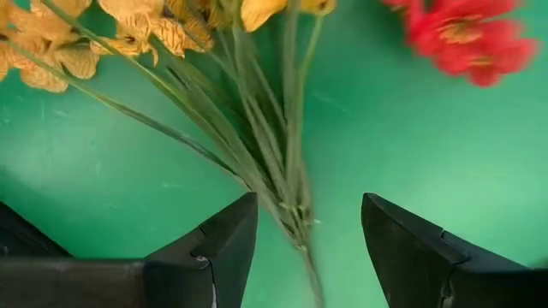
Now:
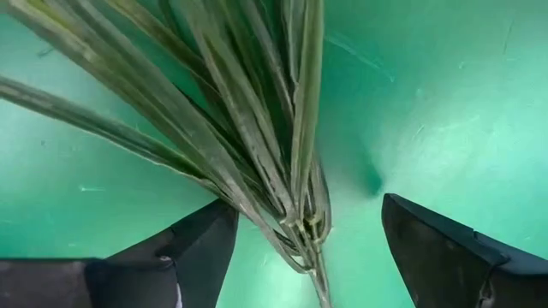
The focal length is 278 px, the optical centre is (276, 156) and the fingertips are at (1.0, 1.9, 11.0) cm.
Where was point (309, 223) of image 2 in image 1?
[300, 209]
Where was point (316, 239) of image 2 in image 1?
[305, 222]
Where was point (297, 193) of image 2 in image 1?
[293, 187]
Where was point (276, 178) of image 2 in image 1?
[279, 174]
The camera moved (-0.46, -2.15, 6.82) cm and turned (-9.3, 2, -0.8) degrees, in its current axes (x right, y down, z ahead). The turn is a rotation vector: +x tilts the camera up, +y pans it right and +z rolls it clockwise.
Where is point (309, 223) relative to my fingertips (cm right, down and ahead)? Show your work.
Match in image 1: (300, 209)
Lens distortion: small
With the camera's turn undone = (300, 209) rotated by (9.3, -2, 0.8) degrees = (289, 163)
Parallax in y = 163 − 223 = -60 px
Pixels from centre = 163 − 156 = 7 px
Depth = (focal length × move down − pixels from centre × move ahead) ÷ parallax = (278 × (-2.15) − 7 × 6.82) ÷ (-60) = (-597.7 − 47.74) ÷ (-60) = -645.44 ÷ (-60) = 10.8 cm
Right of the camera = (x − centre x) × depth ÷ focal length = (309 − 276) × 10.8 ÷ 278 = 1.3 cm
Down from the camera = (y − centre y) × depth ÷ focal length = (223 − 156) × 10.8 ÷ 278 = 2.6 cm
Offset = (right, down, depth) − fingertips = (1.3, 2.6, 10.8) − (1.0, 1.9, 11.0) = (0.3, 0.7, -0.2) cm
If I closed now, would that point be between the fingertips? yes
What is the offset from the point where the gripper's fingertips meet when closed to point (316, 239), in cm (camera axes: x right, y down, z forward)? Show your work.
Match in image 1: (305, 222)
Lens distortion: small
With the camera's turn undone = (305, 222) rotated by (9.3, -2, 0.8) degrees = (294, 176)
Parallax in y = 176 − 239 = -63 px
Pixels from centre = 176 − 156 = 20 px
Depth = (focal length × move down − pixels from centre × move ahead) ÷ parallax = (278 × (-2.15) − 20 × 6.82) ÷ (-63) = (-597.7 − 136.4) ÷ (-63) = -734.1 ÷ (-63) = 11.7 cm
Right of the camera = (x − centre x) × depth ÷ focal length = (316 − 276) × 11.7 ÷ 278 = 1.7 cm
Down from the camera = (y − centre y) × depth ÷ focal length = (239 − 156) × 11.7 ÷ 278 = 3.5 cm
Offset = (right, down, depth) − fingertips = (1.7, 3.5, 11.7) − (1.0, 1.9, 11.0) = (0.7, 1.6, 0.7) cm
If I closed now, would that point be between the fingertips? maybe
